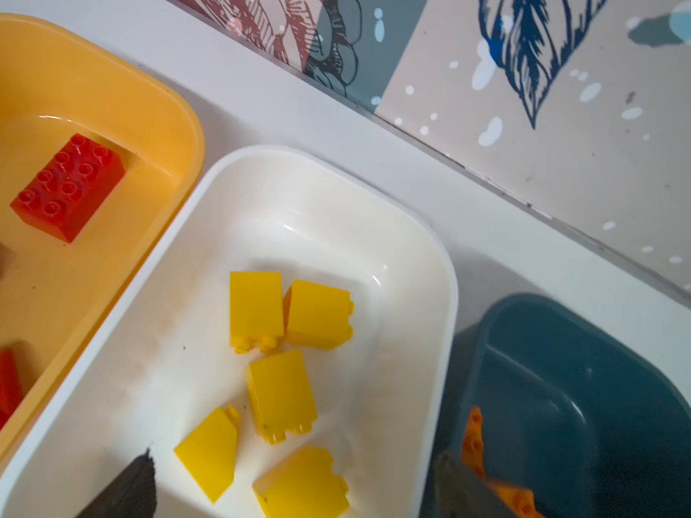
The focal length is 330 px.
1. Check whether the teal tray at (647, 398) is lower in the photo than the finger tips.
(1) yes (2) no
(2) no
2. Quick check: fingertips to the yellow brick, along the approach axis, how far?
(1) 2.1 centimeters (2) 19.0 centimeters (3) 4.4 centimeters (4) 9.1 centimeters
(3) 4.4 centimeters
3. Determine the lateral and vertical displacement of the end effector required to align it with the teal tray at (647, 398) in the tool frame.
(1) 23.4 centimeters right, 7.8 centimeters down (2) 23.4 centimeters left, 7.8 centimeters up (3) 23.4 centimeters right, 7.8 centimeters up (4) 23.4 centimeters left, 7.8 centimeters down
(1) 23.4 centimeters right, 7.8 centimeters down
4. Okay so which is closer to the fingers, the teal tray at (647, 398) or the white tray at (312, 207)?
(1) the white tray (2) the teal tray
(1) the white tray
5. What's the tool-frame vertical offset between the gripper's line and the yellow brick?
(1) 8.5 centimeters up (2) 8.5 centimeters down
(2) 8.5 centimeters down
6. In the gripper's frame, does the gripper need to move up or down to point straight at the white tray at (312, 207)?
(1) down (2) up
(2) up
